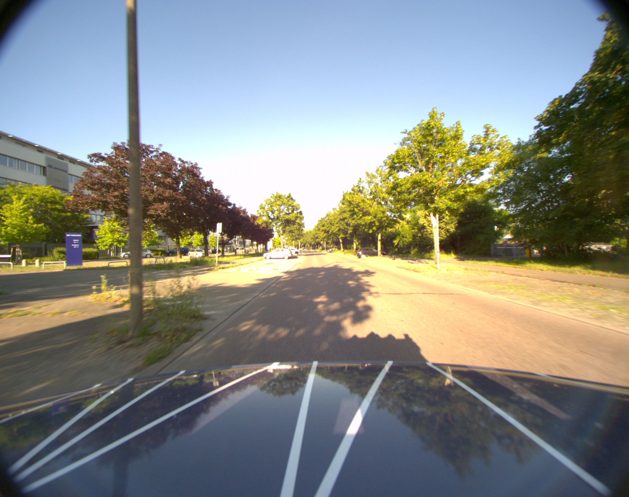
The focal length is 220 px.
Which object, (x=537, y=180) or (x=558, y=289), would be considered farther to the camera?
(x=537, y=180)

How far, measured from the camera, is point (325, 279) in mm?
11518

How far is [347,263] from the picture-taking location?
73.0ft

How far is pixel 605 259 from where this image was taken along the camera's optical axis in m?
14.6

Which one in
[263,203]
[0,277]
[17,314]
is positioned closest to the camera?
[17,314]

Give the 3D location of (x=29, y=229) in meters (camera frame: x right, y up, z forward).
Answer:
(-30.50, 2.31, 23.56)

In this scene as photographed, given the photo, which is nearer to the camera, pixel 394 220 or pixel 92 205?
pixel 92 205

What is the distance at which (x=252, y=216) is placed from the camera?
57041mm

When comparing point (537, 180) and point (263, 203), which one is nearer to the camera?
point (537, 180)

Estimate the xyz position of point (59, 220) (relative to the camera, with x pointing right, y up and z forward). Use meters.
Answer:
(-39.61, 4.66, 34.13)

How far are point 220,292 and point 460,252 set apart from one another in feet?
102

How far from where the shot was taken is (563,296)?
7.08 meters

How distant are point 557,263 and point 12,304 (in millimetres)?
25820

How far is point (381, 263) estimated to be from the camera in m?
22.4

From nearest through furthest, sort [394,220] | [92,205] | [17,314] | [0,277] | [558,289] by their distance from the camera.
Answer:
[17,314]
[558,289]
[0,277]
[92,205]
[394,220]

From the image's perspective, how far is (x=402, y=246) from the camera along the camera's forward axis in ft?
117

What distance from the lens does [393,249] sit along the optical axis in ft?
132

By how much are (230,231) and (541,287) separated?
129 feet

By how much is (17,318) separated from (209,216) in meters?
23.2

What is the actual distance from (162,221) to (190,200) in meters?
6.60

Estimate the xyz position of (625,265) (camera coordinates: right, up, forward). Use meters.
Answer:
(16.74, -0.79, 11.94)

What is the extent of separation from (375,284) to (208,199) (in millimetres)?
27970

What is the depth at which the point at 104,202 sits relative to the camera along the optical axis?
56.9 ft
